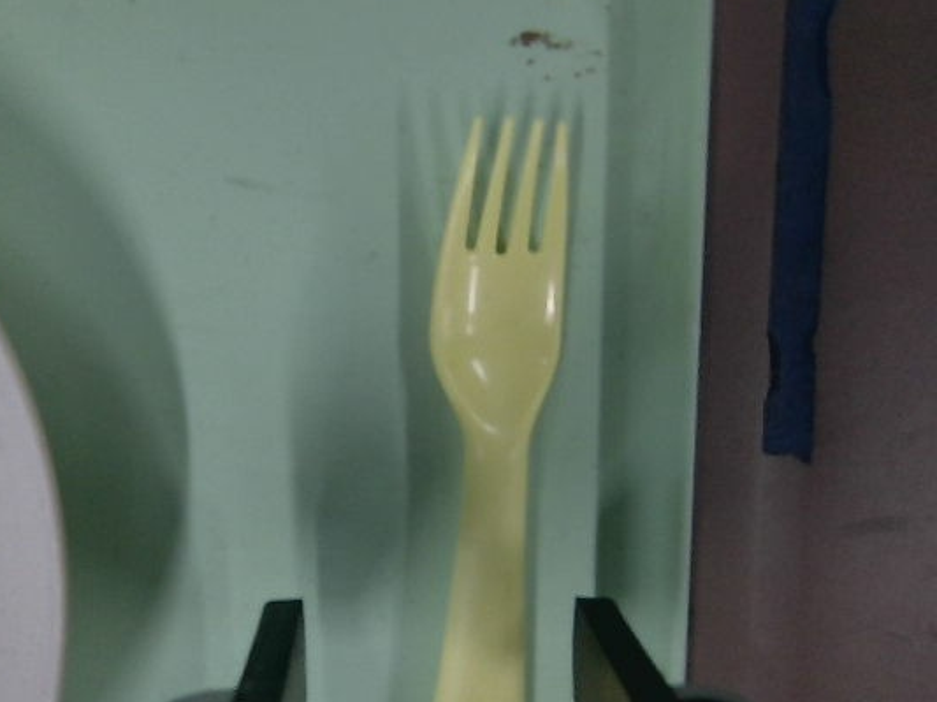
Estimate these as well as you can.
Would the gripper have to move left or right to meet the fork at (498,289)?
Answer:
Right.
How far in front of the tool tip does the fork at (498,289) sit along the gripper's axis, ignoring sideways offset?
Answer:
Approximately 0.7 cm.
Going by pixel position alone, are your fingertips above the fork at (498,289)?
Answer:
No.
